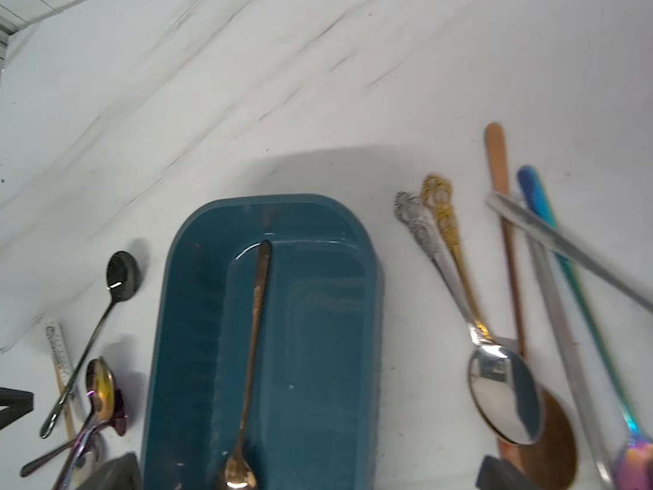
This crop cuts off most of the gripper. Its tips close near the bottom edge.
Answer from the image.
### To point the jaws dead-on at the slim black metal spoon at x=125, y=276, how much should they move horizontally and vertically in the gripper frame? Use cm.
18.7cm left and 10.8cm down

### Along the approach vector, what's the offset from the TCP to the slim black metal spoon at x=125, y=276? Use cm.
approx. 28.4cm

